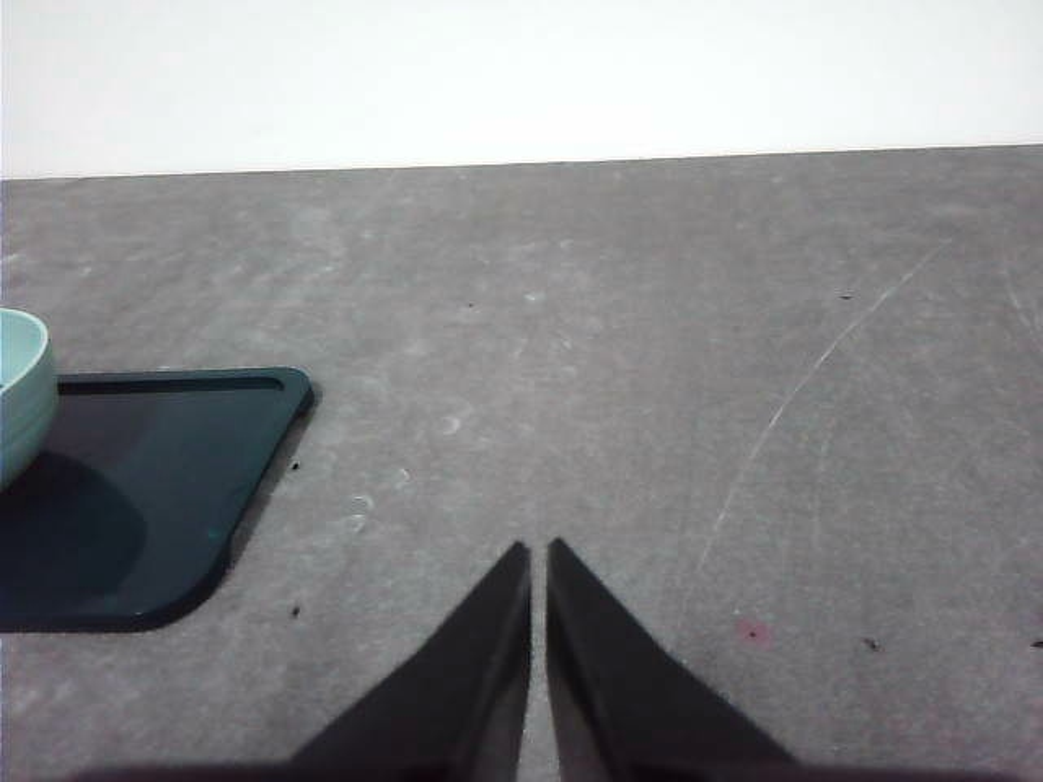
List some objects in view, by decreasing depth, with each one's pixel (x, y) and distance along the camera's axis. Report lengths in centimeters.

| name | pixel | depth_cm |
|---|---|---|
| black plastic tray | [136, 496] | 31.4 |
| light green bowl | [28, 391] | 29.5 |

